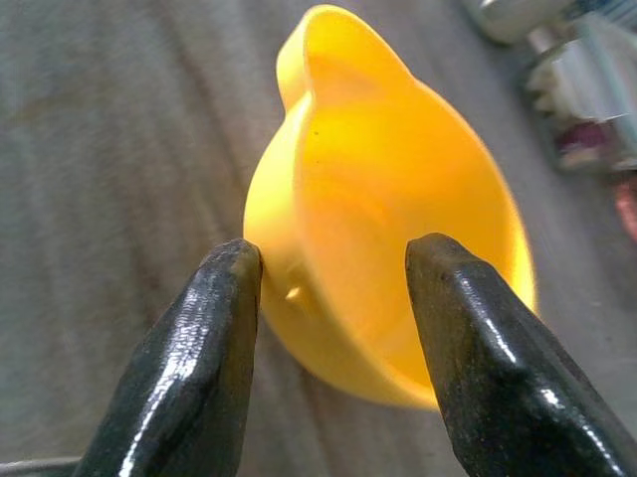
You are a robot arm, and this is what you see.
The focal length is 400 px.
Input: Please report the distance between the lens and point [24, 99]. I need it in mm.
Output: 120 mm.
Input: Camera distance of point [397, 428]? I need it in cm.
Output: 14.9 cm.
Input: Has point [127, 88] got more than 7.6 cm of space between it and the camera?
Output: Yes.
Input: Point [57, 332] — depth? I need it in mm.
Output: 106 mm.
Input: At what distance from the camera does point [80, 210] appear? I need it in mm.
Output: 118 mm.
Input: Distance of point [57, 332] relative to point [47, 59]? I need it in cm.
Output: 8.5 cm.
